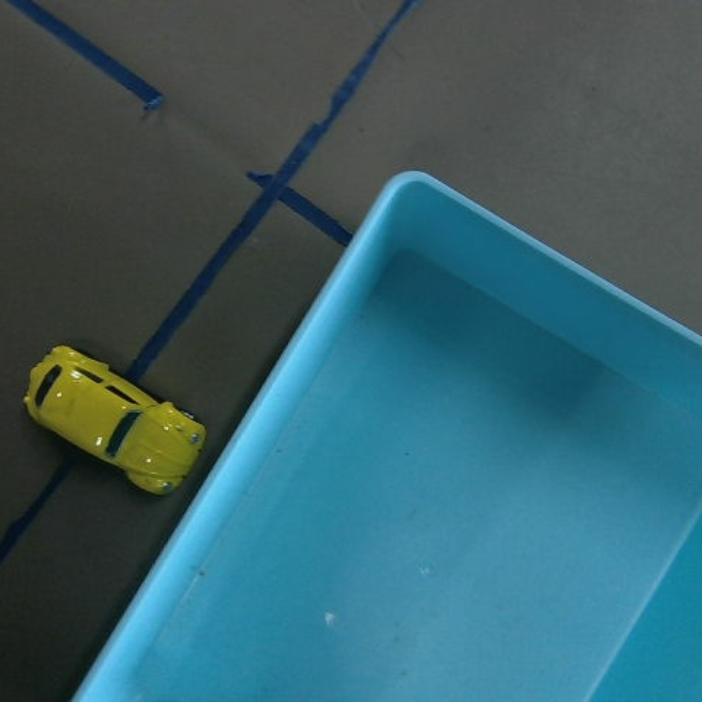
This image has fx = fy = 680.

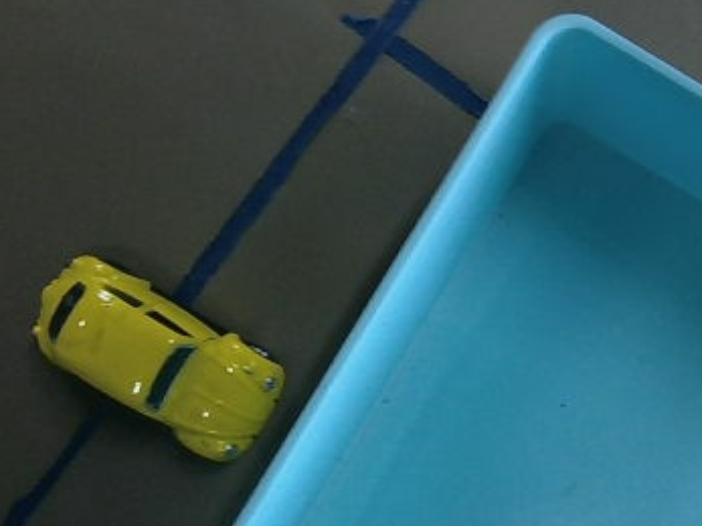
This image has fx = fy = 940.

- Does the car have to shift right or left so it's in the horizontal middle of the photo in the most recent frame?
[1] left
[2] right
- 2
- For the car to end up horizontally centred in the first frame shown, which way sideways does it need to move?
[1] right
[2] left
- 1
